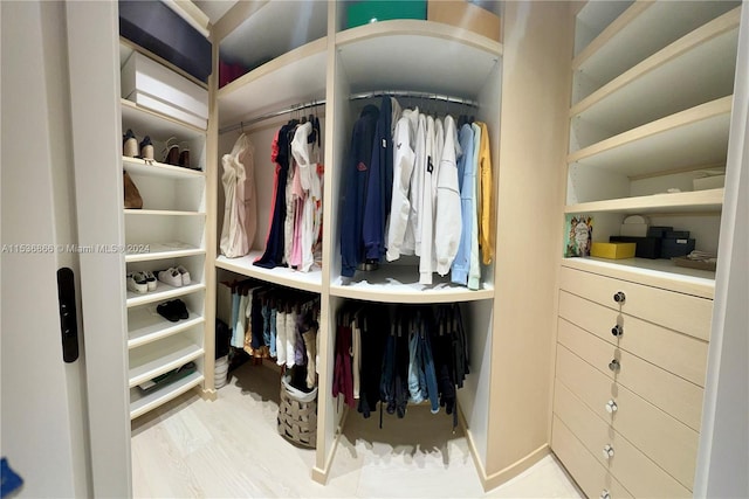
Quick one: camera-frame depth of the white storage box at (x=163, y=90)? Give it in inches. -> About 59.8 inches from the camera.
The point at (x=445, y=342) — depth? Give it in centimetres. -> The camera is 147.1 centimetres from the point at (x=445, y=342).
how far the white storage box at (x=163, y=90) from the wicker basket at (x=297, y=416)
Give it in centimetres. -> I get 181.6 centimetres.
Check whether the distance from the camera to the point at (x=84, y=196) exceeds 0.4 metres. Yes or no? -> Yes
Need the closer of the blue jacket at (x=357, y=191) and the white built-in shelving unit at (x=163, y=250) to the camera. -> The blue jacket is the nearer one.
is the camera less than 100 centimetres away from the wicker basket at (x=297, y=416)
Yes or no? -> No
